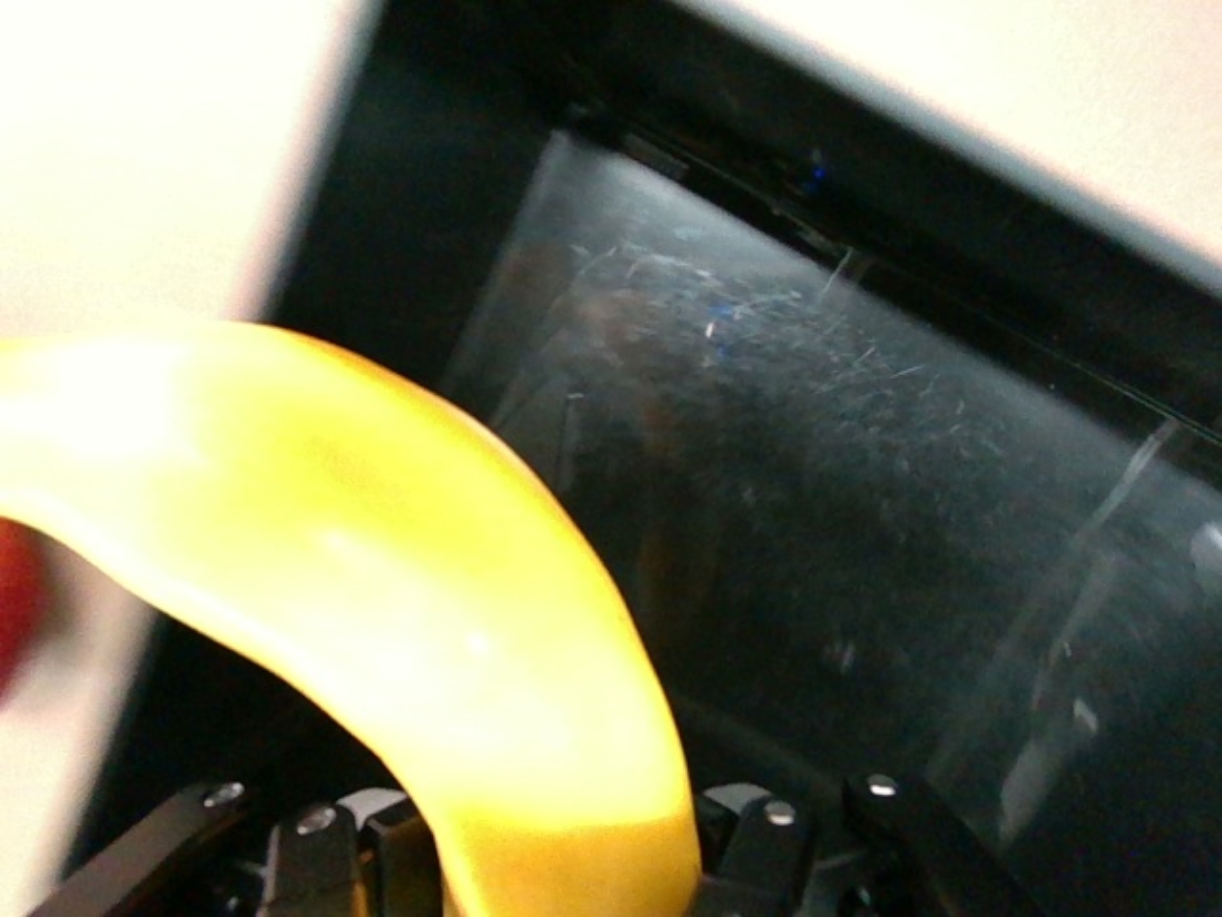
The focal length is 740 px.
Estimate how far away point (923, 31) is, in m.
0.186
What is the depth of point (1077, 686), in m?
0.222
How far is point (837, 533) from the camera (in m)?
0.222
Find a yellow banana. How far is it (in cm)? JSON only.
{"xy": [442, 591], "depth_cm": 9.4}
